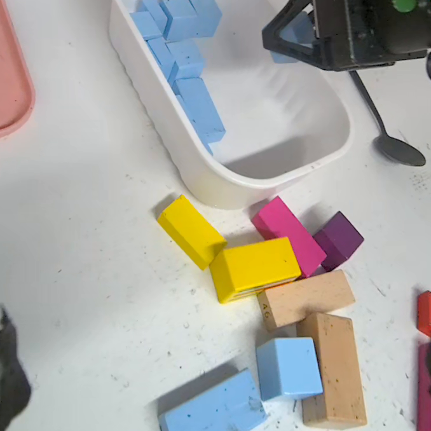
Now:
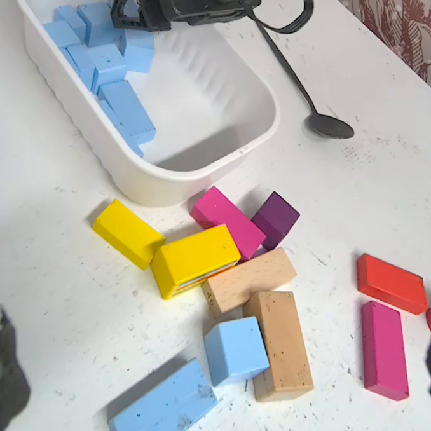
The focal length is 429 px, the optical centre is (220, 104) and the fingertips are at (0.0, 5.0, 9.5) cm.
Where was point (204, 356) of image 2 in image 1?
[256, 368]
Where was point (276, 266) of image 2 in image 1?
[334, 289]
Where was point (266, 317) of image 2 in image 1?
[323, 340]
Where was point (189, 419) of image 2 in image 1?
[237, 430]
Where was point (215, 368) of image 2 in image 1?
[266, 383]
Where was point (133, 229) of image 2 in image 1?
[196, 227]
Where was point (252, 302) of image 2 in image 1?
[308, 321]
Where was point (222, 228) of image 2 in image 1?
[285, 241]
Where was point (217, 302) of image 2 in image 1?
[273, 316]
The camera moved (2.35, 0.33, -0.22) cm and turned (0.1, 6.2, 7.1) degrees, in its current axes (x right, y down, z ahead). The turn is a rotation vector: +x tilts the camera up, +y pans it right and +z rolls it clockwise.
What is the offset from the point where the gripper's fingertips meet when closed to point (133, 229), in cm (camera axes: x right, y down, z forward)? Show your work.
Match in image 1: (196, 227)
Lens distortion: small
Corrected for the turn = (196, 227) rotated by (-0.1, -6.2, -7.1) degrees = (165, 234)
Disparity in x = 165 - 133 = 32 px
Pixels from centre = 165 - 220 = -55 px
Depth = (focal length * move right - pixels from centre * move ahead) / disparity = (429 * 2.35 - (-55) * (-0.22)) / 32 = (1008.15 - 12.1) / 32 = 996.05 / 32 = 31.1 cm
Right of the camera ≈ -6.3 cm
Down from the camera ≈ 8.5 cm
From the fingertips = (right, down, depth) - fingertips = (-6.3, 8.5, 31.1) - (0.0, 5.0, 9.5) = (-6.3, 3.5, 21.6) cm
Between the fingers? no
